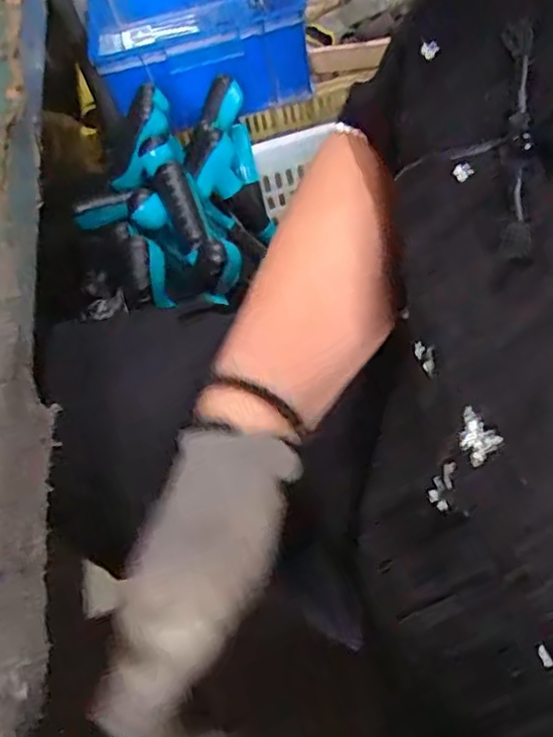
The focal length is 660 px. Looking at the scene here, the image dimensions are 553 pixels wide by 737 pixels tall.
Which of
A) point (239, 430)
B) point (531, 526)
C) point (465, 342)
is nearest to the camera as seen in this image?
point (531, 526)

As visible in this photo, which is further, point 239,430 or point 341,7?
point 341,7

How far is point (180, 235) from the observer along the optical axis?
64.5cm

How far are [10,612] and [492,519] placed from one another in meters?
0.18

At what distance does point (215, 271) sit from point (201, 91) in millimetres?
438

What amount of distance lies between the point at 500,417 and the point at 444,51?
0.14 metres

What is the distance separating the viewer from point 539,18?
0.670 ft

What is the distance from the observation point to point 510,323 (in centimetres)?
21.1

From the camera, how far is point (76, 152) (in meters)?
1.03

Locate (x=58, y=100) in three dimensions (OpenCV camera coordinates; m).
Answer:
(-0.367, -0.456, 1.079)

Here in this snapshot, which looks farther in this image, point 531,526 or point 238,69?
point 238,69

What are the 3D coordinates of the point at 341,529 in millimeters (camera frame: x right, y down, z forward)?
(42, 101, 432)

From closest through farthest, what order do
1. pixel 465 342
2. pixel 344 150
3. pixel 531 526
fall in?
pixel 531 526, pixel 465 342, pixel 344 150

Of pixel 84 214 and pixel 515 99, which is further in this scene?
pixel 84 214

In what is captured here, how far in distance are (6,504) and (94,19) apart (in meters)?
1.01

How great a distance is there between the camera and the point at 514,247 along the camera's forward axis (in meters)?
0.21

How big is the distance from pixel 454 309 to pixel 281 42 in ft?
2.54

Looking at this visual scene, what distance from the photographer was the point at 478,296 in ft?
0.73

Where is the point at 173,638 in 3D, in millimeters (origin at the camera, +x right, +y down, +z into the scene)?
(-42, 110, 285)

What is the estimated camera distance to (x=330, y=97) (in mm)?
950

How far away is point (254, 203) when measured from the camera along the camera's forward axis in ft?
2.78

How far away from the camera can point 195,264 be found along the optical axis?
634mm

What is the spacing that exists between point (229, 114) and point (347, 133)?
43.8 centimetres
